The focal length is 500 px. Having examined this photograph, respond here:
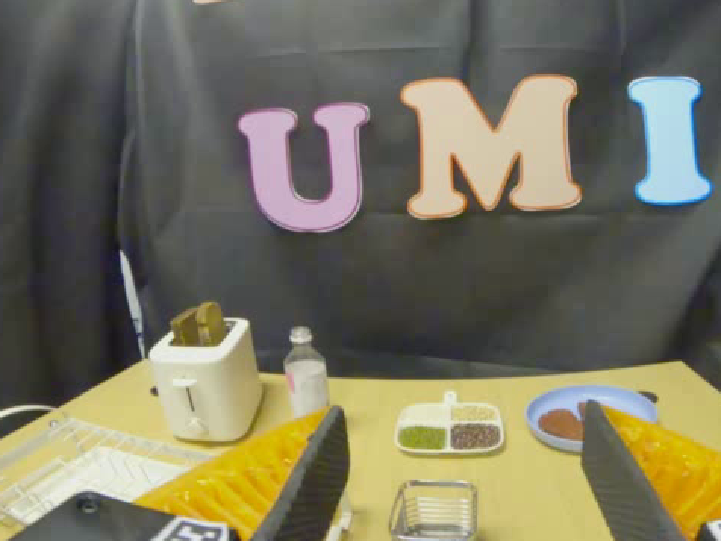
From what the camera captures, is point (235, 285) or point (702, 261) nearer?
point (702, 261)

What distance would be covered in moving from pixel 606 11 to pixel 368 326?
0.971 meters

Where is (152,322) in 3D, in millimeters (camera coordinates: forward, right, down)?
(1238, -562, 165)

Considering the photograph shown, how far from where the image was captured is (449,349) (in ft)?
3.445

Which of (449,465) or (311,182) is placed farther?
(311,182)

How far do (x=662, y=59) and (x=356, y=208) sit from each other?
776 millimetres

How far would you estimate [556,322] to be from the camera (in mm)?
960

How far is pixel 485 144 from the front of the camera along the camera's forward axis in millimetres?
953

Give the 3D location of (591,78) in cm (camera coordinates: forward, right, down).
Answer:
(87.8, 46.9, -46.1)

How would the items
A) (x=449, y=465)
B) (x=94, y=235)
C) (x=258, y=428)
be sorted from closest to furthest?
1. (x=449, y=465)
2. (x=258, y=428)
3. (x=94, y=235)

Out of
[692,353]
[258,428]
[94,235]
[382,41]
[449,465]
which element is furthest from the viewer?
[94,235]

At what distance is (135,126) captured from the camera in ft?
3.800

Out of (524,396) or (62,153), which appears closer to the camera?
(524,396)

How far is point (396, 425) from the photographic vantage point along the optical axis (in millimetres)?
741

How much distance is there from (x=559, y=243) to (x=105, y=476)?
95.4cm

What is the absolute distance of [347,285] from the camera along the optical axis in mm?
1090

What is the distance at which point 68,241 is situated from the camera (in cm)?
106.0

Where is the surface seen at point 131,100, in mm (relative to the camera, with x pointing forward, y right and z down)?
(1155, -642, -484)

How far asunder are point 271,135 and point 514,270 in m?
0.635

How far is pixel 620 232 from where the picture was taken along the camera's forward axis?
0.899 m

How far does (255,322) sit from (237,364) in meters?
0.424

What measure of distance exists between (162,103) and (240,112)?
0.775 ft

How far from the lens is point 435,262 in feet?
3.349
